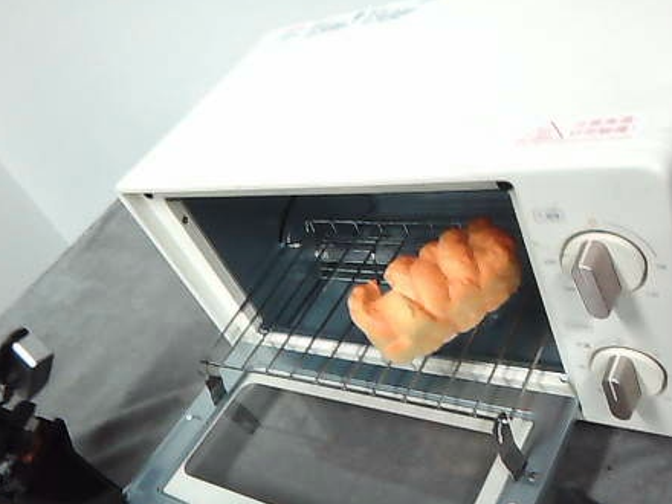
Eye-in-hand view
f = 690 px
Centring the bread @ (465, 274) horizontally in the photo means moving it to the left.
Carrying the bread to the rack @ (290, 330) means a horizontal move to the left in the frame.
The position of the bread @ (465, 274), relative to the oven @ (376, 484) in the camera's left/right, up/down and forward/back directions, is 4.7 centimetres right, 13.7 centimetres up and 7.7 centimetres back.
